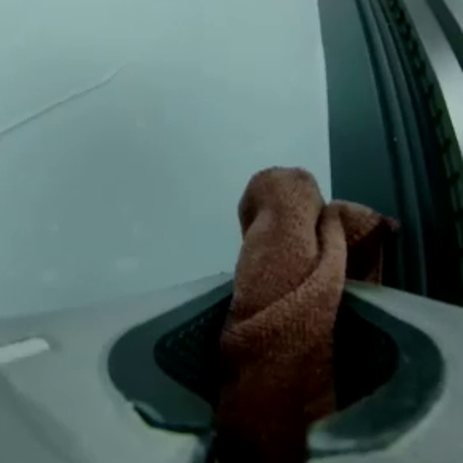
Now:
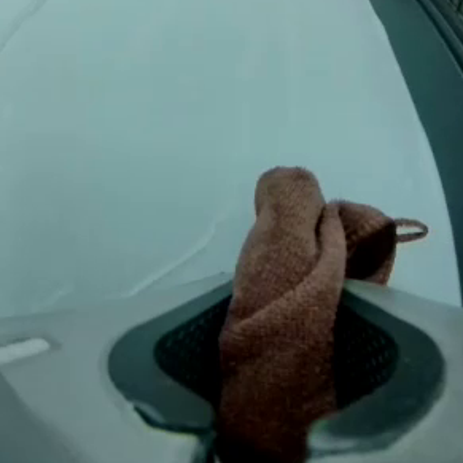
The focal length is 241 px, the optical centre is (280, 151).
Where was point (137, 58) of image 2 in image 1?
out of view
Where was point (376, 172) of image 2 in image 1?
[262, 61]
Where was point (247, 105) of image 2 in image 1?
[166, 5]
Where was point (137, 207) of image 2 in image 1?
[63, 59]
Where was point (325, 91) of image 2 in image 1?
[236, 5]
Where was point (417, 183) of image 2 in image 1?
[301, 78]
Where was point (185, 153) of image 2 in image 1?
[109, 29]
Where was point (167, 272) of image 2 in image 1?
[71, 100]
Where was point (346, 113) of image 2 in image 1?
[249, 21]
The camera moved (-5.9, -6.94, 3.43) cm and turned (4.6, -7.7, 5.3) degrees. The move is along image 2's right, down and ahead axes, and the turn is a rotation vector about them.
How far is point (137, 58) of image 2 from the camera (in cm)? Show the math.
Match in image 1: out of view, so can't triangulate
Depth ≈ 16.7 cm
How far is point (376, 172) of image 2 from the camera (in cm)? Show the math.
Match in image 1: (262, 61)
Lens distortion: small
Without the rotation = (262, 61) rotated by (-4.6, 7.7, -5.3) degrees = (287, 83)
Shift in x = 287 − 376 = -89 px
Pixels from centre = 287 − 280 = 7 px
Depth = (focal length × move right − pixels from centre × move ahead) ÷ shift = (241 × (-5.9) − 7 × 3.43) ÷ (-89) = (-1421.9 − 24.01) ÷ (-89) = -1445.91 ÷ (-89) = 16.2 cm
